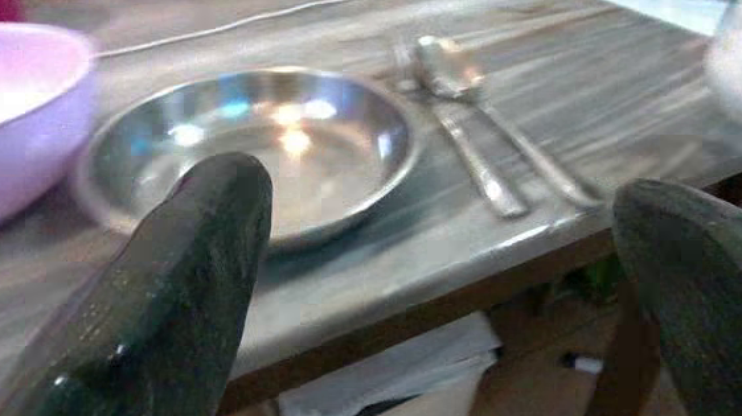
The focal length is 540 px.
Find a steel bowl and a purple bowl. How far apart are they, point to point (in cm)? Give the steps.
Steel bowl: at (333, 139), depth ~ 30.5 cm
Purple bowl: at (37, 66), depth ~ 29.2 cm
Gap in the image plane ~ 16.7 cm
Depth gap = 30.5 - 29.2 = 1.3 cm
Distance = sqrt(gap in the image plane**2 + depth gap**2) = sqrt(16.7**2 + 1.3**2) = 16.8 cm
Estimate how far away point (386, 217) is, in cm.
26.3
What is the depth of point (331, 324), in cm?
21.8
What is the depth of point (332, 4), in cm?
55.1
